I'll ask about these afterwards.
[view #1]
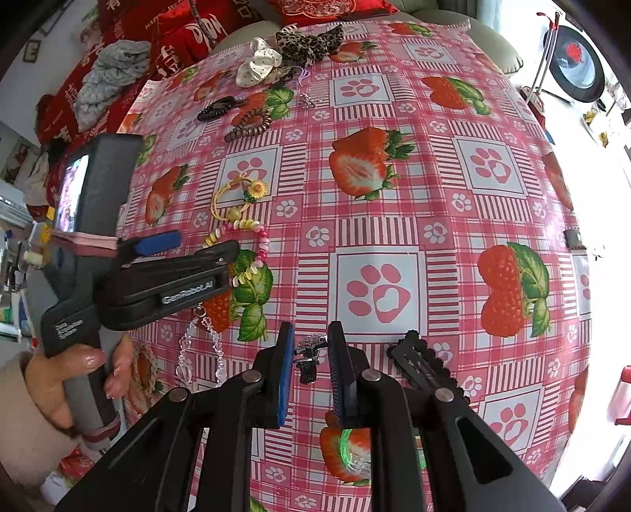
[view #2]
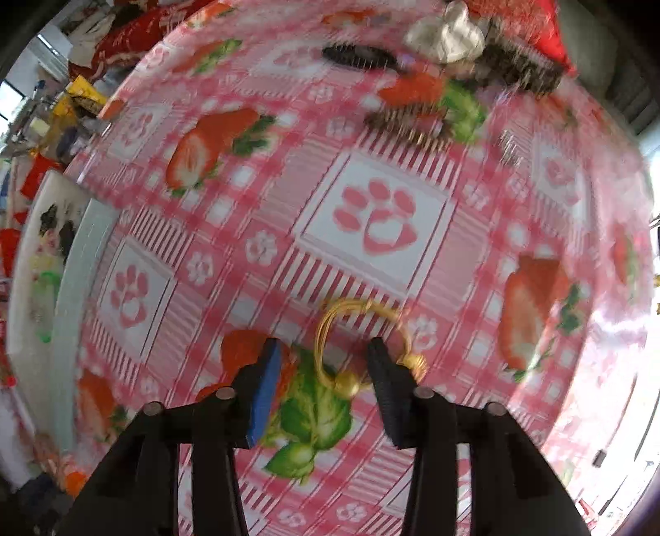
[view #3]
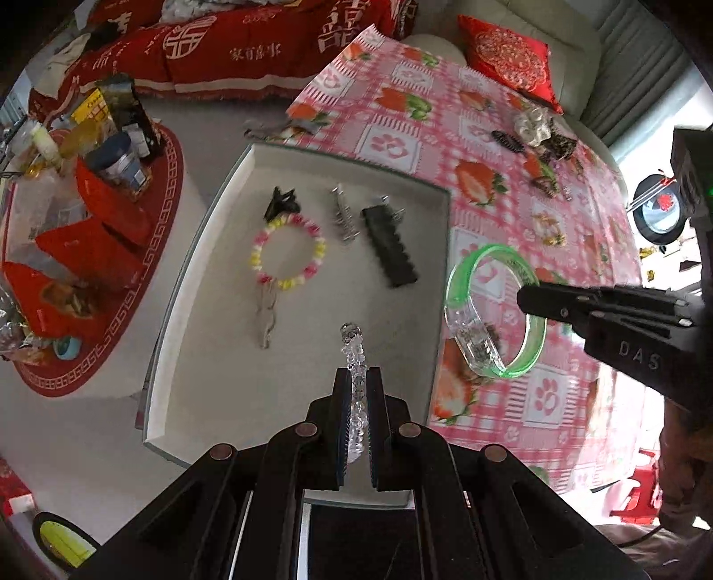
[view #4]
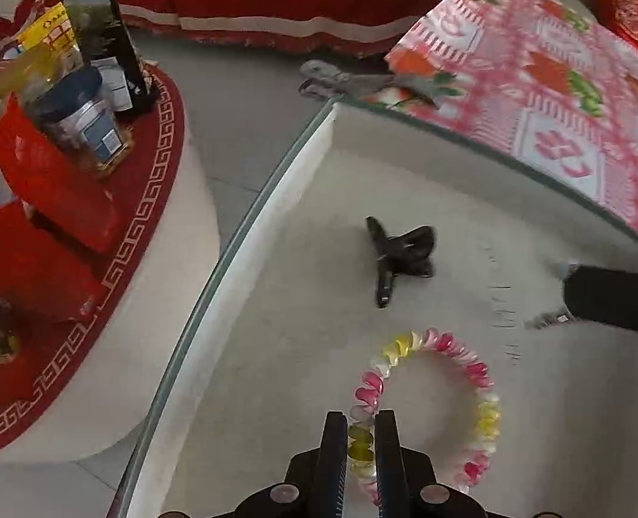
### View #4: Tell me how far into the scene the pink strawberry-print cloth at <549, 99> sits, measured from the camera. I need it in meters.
Its depth is about 0.241 metres.

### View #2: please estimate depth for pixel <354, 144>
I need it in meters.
Estimated at 0.142 metres.

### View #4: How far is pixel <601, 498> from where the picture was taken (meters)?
0.108 metres, roughly.

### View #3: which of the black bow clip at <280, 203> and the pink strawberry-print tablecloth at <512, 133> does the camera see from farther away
The pink strawberry-print tablecloth is the farther one.

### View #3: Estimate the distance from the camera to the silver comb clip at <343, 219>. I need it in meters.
Approximately 0.245 metres.

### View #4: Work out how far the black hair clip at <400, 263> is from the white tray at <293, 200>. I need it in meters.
I'd say 0.057 metres.

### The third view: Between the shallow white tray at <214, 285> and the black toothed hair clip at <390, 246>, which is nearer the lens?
The shallow white tray, by the look of it.

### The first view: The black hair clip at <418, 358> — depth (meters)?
About 0.152 metres.

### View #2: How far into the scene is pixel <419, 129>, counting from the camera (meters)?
I'd say 0.129 metres.

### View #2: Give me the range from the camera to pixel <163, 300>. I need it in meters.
Close to 0.140 metres.

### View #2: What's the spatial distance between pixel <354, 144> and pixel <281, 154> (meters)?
The distance is about 0.046 metres.

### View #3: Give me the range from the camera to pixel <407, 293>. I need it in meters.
Pixel <407, 293> sits about 0.243 metres away.

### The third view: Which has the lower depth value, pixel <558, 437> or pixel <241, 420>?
Pixel <241, 420> sits closer.

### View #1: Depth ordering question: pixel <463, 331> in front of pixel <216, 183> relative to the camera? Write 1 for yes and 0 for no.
1

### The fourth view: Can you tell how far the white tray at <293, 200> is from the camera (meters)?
It's about 0.169 metres away.

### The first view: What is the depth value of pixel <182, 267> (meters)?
Estimated at 0.138 metres.

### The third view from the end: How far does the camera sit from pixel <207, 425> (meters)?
It's roughly 0.060 metres from the lens.

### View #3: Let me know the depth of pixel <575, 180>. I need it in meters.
It's about 0.383 metres away.

